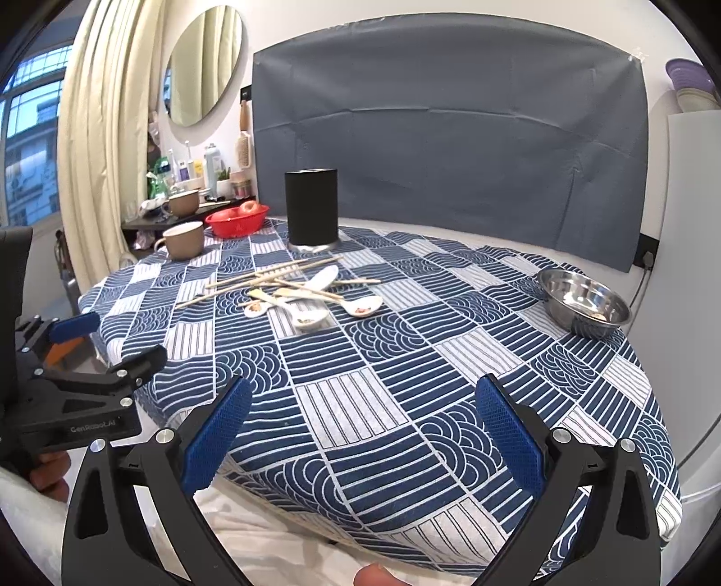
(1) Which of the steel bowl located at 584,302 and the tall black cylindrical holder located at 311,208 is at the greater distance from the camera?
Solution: The tall black cylindrical holder is farther.
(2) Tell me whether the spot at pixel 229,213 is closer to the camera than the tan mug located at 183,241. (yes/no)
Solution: No.
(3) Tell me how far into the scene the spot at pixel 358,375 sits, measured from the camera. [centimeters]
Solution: 25.1 centimeters.
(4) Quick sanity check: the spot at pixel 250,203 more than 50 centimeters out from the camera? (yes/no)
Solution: Yes.
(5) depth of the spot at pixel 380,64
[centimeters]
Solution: The depth is 52.2 centimeters.
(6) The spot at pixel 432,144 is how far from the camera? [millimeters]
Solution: 582 millimeters, roughly.
